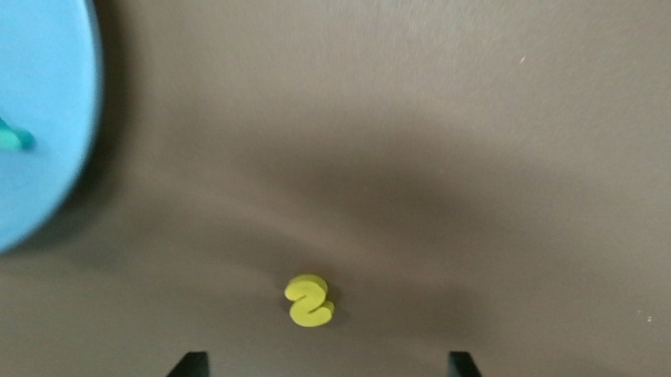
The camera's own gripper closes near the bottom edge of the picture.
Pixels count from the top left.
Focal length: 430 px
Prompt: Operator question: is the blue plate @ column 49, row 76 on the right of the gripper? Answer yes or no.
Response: No

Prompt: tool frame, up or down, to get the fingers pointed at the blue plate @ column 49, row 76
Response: up

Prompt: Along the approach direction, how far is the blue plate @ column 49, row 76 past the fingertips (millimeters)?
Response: 27

